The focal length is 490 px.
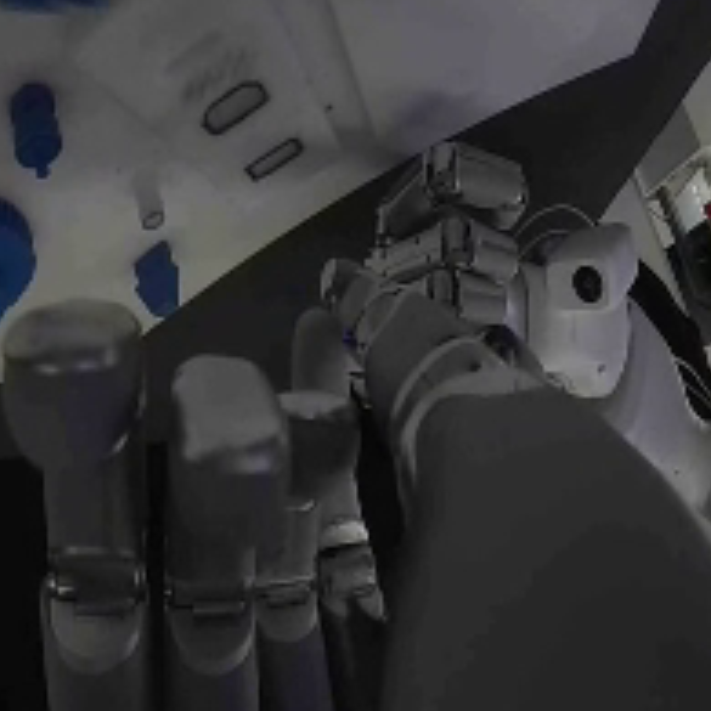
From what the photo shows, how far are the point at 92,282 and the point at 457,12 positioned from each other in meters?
0.187

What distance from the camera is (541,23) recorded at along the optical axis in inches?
7.55

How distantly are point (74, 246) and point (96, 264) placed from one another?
20 mm

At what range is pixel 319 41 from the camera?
0.547 feet

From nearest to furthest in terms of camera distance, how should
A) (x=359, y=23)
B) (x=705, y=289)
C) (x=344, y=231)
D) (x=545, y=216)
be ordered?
1. (x=359, y=23)
2. (x=344, y=231)
3. (x=545, y=216)
4. (x=705, y=289)

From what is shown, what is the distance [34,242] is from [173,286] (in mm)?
69

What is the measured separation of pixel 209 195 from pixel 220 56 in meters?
0.080

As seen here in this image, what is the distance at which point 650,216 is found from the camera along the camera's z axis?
155.6 cm

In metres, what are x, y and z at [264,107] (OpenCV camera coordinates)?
(-0.034, -0.073, 0.173)

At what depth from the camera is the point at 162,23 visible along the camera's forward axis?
122 millimetres

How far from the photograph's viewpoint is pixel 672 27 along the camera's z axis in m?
0.238

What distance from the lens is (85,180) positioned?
0.167 meters

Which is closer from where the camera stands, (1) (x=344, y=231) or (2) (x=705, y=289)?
(1) (x=344, y=231)

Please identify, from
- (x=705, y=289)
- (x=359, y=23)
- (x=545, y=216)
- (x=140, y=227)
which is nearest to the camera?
(x=359, y=23)

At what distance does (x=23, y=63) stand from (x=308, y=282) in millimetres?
269

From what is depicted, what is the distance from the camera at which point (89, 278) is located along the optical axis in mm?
220

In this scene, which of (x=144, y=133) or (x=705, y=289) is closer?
(x=144, y=133)

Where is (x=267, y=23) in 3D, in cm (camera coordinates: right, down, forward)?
(-2.8, -8.2, 14.0)

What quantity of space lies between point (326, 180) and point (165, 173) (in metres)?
0.089

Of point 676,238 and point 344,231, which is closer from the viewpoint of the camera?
point 344,231

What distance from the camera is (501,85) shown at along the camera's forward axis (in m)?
0.234

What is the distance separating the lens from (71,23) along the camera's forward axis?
11.3 cm

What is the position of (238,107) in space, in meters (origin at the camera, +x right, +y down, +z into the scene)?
(-0.042, -0.071, 0.167)
